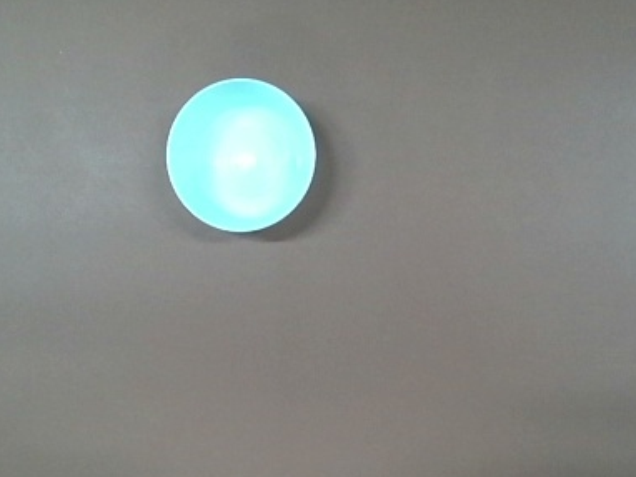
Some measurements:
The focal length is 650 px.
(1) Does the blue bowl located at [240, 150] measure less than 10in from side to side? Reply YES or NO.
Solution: YES
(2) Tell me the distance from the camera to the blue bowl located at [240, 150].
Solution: Roughly 21.6in
